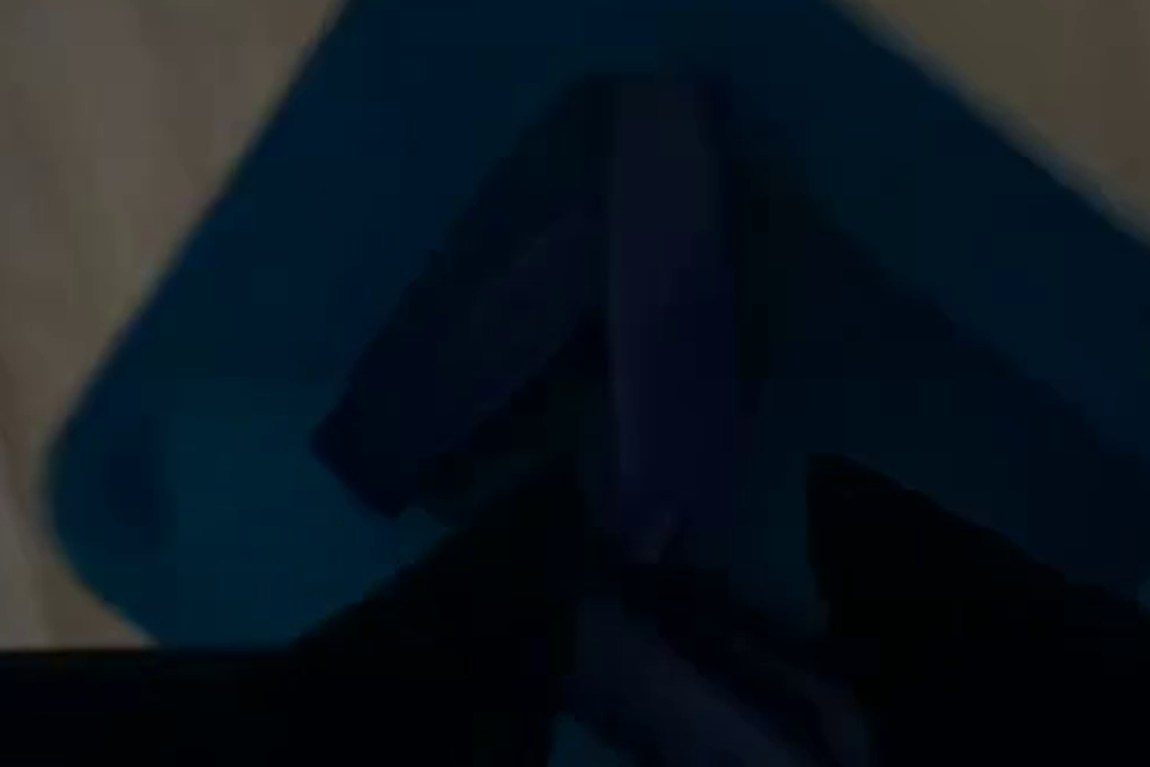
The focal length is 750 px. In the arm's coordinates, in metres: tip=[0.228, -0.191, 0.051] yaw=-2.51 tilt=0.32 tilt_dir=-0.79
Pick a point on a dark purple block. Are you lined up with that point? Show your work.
Dark purple block: pixel (659, 315)
Spot straight below the gripper: (686, 436)
Offset right in the image ≈ -0.005 m
Offset up in the image ≈ 0.026 m
Image right, in the arm's axes = (cos(yaw), sin(yaw)) = (cos(-2.51), sin(-2.51)) = (-0.807, -0.590)
Image up, in the arm's axes = (-sin(yaw), cos(yaw)) = (0.590, -0.807)
Move = offset right · image right + offset up · image up = -0.005 · (-0.807, -0.590) + 0.026 · (0.590, -0.807) = (0.019, -0.018) m
New position = tip + move = (0.228, -0.191) + (0.019, -0.018) = (0.247, -0.209) m
Length of the move = √(0.019² + (-0.018)²) = 0.026 m
Lined up (within 0.02 m)? 0.026 ≥ 0.02, so no
